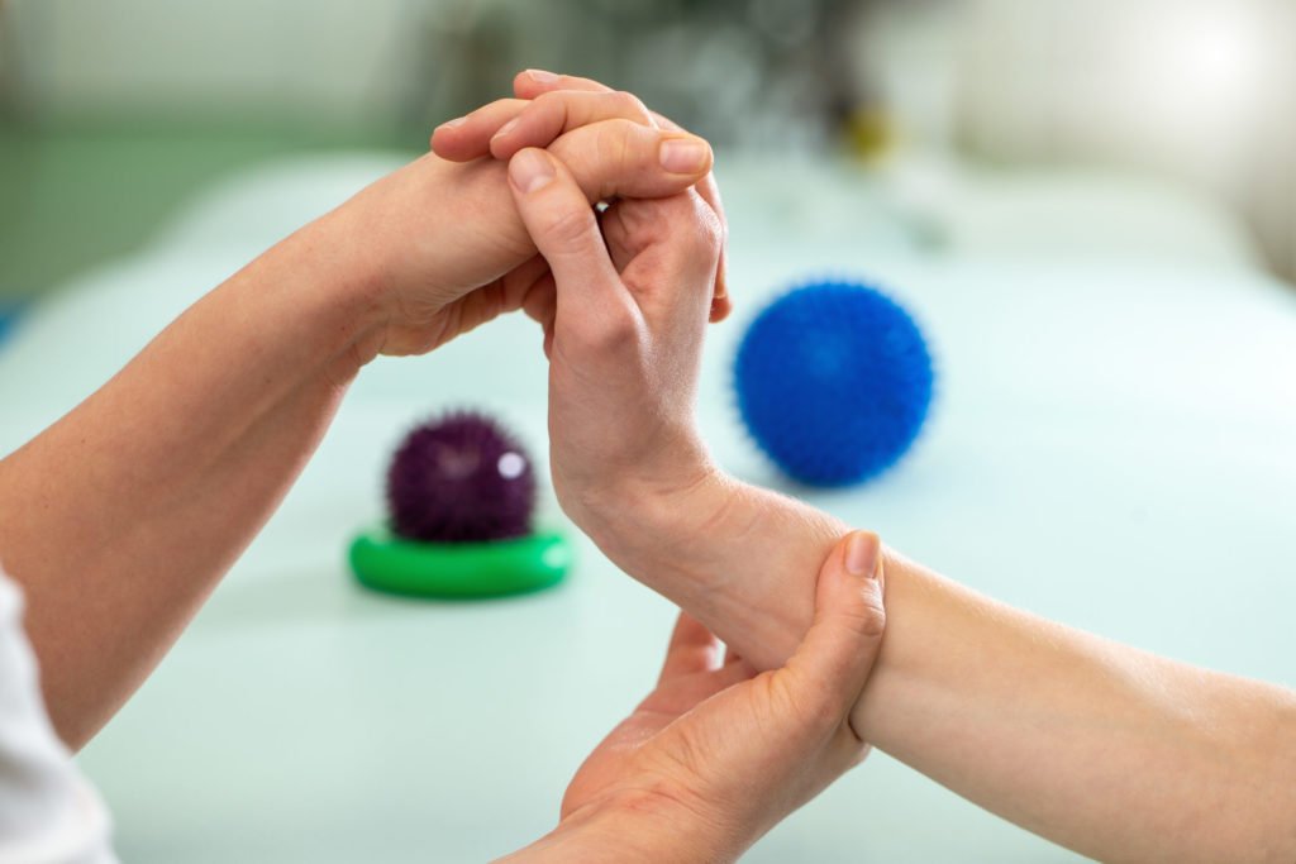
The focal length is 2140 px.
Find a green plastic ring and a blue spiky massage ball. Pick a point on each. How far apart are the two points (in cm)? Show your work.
Green plastic ring: at (457, 563), depth ~ 140.2 cm
Blue spiky massage ball: at (833, 383), depth ~ 159.8 cm
Gap across the image ~ 29.1 cm
Depth gap = 159.8 - 140.2 = 19.6 cm
Total distance = sqrt(gap across the image**2 + depth gap**2) = sqrt(29.1**2 + 19.6**2) = 35.1 cm
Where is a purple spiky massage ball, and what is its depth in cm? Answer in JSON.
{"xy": [461, 482], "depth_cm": 141.7}
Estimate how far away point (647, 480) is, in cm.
112.7
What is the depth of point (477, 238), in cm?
112.4
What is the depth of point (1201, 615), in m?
1.355
